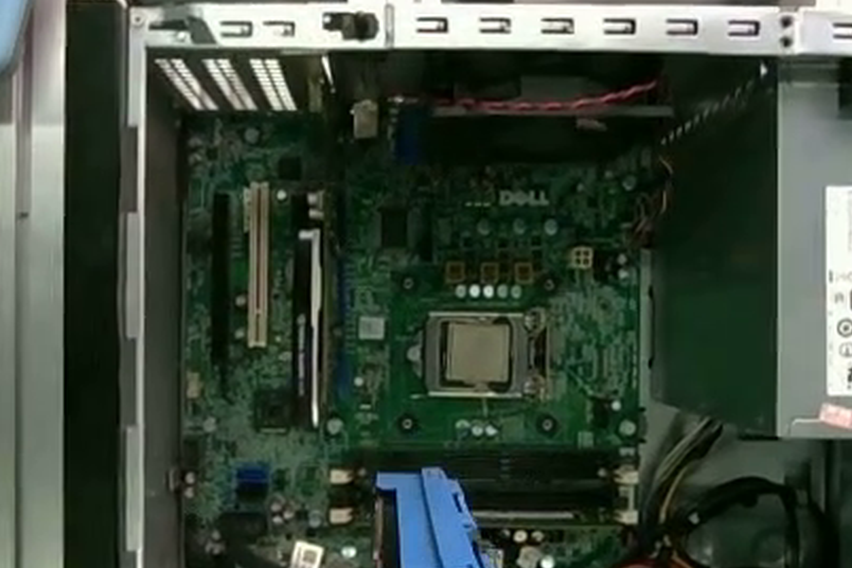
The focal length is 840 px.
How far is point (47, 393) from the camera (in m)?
0.463
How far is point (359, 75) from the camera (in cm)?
36.1
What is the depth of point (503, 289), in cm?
44.0
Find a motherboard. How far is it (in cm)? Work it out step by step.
Position in the image: (395, 312)
Edges: (188, 339), (639, 347)
Apparent size = √((639 - 188)² + (347 - 339)²) = 451 px
Actual size ≈ 24.0 cm
Depth = focal length × actual size / apparent size = 840 × 24.0 / 451 = 44.7 cm
